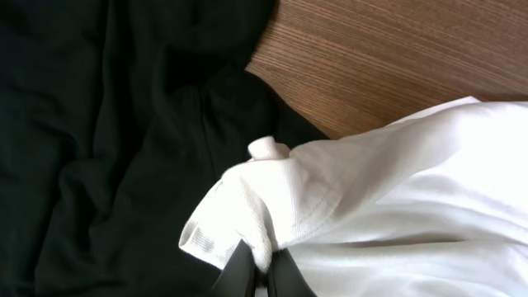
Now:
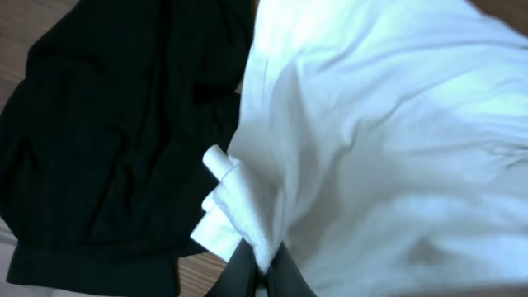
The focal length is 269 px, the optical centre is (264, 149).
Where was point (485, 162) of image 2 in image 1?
out of view
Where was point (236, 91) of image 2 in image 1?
[248, 69]
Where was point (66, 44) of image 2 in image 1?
out of view
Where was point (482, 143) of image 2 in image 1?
out of view
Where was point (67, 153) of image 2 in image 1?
out of view
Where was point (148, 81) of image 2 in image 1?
[99, 49]
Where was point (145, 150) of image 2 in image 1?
[102, 163]
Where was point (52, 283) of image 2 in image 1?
out of view
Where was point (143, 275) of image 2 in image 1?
out of view
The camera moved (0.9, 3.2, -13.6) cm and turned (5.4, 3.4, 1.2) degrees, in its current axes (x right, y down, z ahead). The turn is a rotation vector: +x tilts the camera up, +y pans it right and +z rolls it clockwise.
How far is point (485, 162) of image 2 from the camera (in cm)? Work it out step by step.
In image 1: out of view, so can't triangulate
Depth by eye ≈ 34.4 cm
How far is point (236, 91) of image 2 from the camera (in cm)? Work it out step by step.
In image 1: (248, 69)
Lens distortion: small
Corrected for the turn = (248, 69) rotated by (-5.4, -3.4, -1.2) degrees = (231, 96)
Disparity in x = 231 − 236 = -5 px, too small to triangulate
Depth by eye ≈ 34.7 cm
